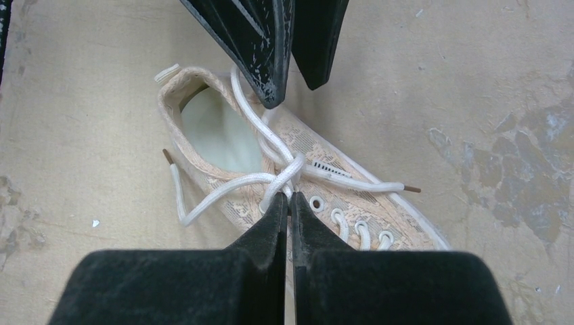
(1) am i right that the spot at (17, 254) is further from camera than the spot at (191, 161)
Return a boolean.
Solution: True
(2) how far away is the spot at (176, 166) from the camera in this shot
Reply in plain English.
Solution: 235mm, roughly.
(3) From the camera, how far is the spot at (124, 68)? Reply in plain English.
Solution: It's 257mm away.
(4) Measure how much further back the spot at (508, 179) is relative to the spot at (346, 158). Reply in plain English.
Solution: by 39mm
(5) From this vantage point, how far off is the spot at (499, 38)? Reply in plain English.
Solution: Estimated at 241mm.
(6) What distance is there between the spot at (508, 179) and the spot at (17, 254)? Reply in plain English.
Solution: Around 381mm.
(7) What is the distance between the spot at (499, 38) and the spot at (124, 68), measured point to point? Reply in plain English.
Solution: 321mm
